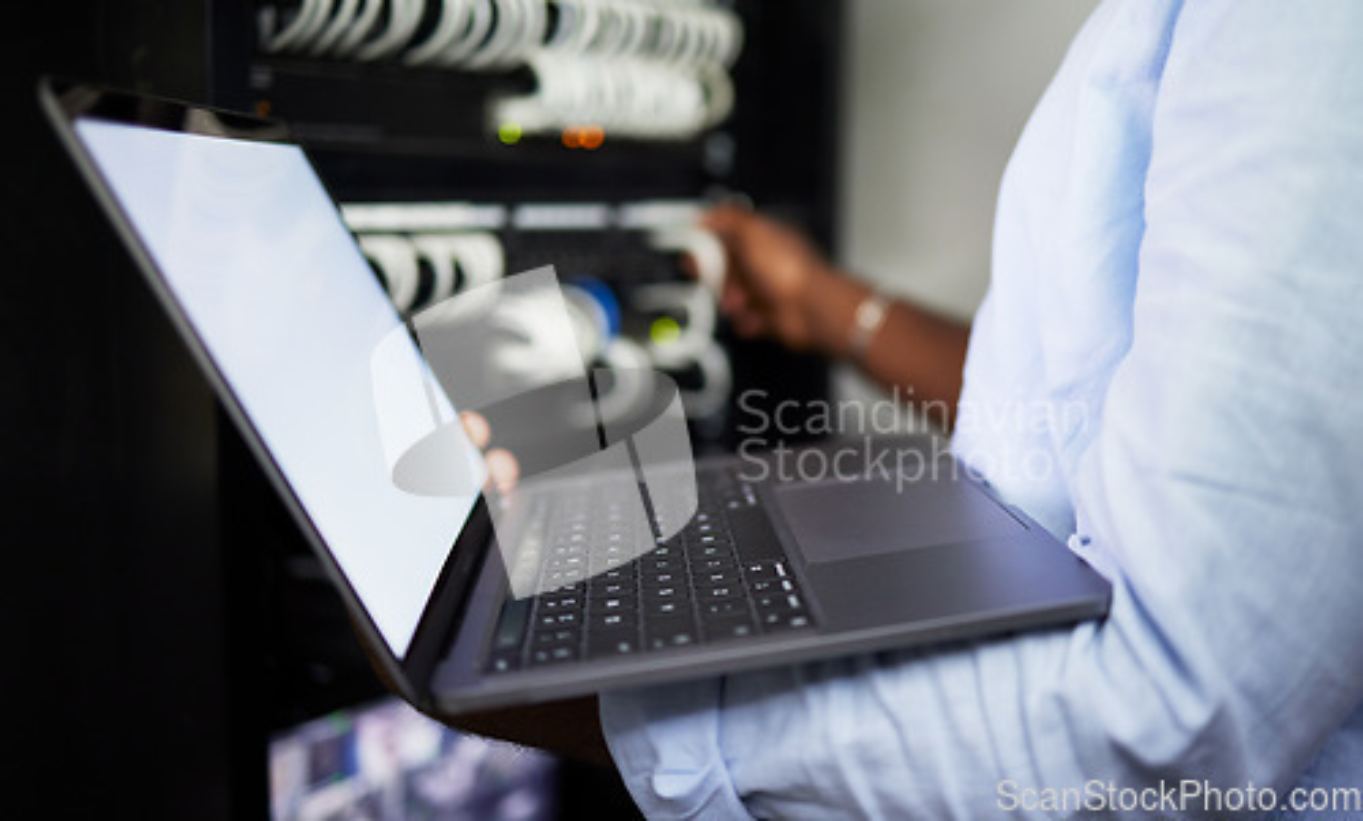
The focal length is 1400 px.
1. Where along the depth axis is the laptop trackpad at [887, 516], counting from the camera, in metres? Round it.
About 0.51 m
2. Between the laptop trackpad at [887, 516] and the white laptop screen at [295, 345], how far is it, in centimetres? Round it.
About 22 cm
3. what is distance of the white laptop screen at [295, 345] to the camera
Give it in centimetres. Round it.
About 44 cm
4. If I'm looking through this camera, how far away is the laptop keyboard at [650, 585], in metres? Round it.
About 0.46 m
